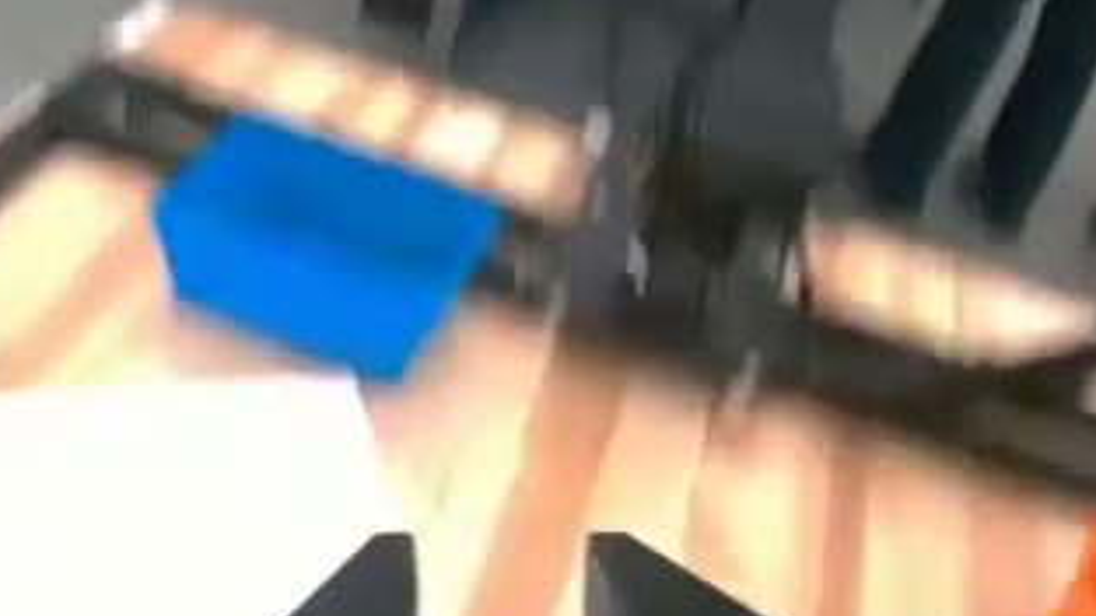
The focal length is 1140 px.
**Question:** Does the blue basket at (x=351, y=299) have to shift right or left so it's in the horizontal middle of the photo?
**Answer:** Right.

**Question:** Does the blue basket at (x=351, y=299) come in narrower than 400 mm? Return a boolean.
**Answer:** True

